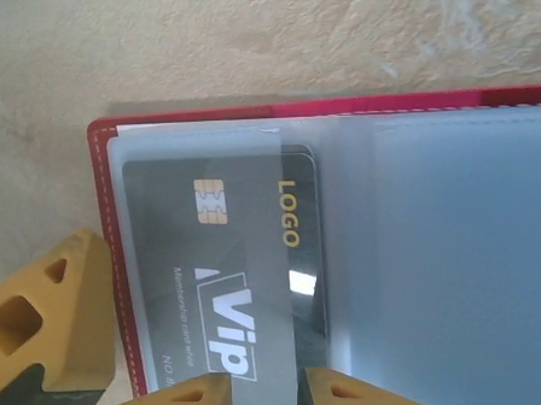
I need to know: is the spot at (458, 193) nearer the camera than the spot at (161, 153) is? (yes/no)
yes
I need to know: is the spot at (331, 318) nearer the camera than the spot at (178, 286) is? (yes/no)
yes
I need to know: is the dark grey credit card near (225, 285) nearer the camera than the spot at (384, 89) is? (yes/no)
no
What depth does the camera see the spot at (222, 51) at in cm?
11.5cm
